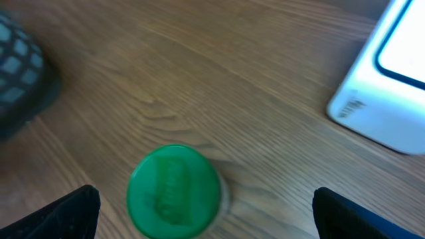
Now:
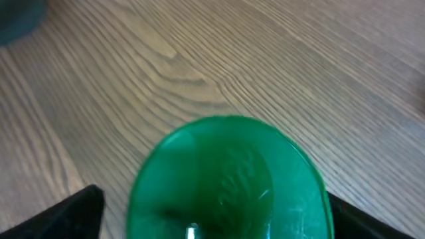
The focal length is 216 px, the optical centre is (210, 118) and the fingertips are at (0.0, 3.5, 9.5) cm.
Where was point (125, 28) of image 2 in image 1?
[117, 87]
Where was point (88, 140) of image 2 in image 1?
[105, 171]
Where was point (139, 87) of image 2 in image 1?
[132, 128]
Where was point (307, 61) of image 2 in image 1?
[243, 89]
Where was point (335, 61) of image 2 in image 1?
[261, 86]
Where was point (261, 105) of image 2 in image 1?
[214, 126]
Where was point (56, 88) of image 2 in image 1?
[77, 139]
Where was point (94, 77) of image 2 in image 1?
[101, 126]
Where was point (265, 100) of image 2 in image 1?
[217, 122]
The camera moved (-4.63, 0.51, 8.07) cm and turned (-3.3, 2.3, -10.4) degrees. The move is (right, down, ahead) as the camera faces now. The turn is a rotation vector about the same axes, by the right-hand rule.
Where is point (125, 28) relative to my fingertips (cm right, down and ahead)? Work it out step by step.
Match in image 1: (117, 87)
Lens distortion: small
With the camera's turn undone = (117, 87) rotated by (3.3, -2.3, 10.4) degrees = (114, 56)
Disparity in y = 56 - 28 = 28 px
Pixels from centre = 56 - 118 = -62 px
Depth = (focal length * move down - pixels from centre * move ahead) / disparity = (216 * 0.51 - (-62) * 8.07) / 28 = (110.16 - (-500.34)) / 28 = 610.5 / 28 = 21.8 cm
Right of the camera ≈ -8.7 cm
Down from the camera ≈ -9.2 cm
Offset = (right, down, depth) - fingertips = (-8.7, -9.2, 21.8) - (0.0, 3.5, 9.5) = (-8.7, -12.7, 12.3) cm
Between the fingers? no
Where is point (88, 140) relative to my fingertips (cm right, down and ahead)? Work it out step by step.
Match in image 1: (105, 171)
Lens distortion: small
With the camera's turn undone = (105, 171) rotated by (3.3, -2.3, 10.4) degrees = (88, 138)
Disparity in y = 138 - 140 = -2 px, too small to triangulate
Depth by eye ≈ 17.2 cm
Right of the camera = (x - centre x) * depth / focal length = (88 - 210) * 17.2 / 216 = -9.7 cm
Down from the camera = (y - centre y) * depth / focal length = (140 - 118) * 17.2 / 216 = 1.8 cm
Offset = (right, down, depth) - fingertips = (-9.7, 1.8, 17.2) - (0.0, 3.5, 9.5) = (-9.7, -1.7, 7.7) cm
Between the fingers? no
